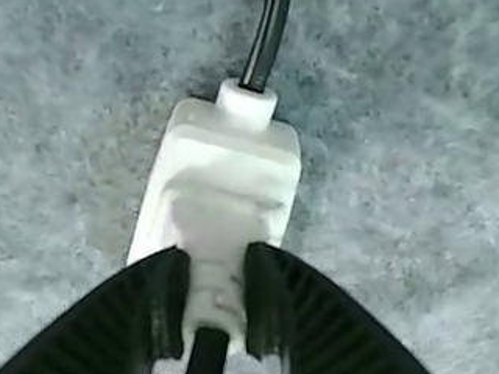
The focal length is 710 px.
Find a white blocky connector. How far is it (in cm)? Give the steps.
Location: (225, 172)
Endpoints: (187, 299), (252, 94)
Size in the image = √((252 − 187)² + (299 − 94)²) = 215 px
True size ≈ 4.1 cm
Distance from the camera = focal length × true size ÷ size in the image = 710 × 4.1 ÷ 215 = 13.5 cm
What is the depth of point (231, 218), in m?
0.133
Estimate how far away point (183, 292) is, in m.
0.118
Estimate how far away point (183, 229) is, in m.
0.130
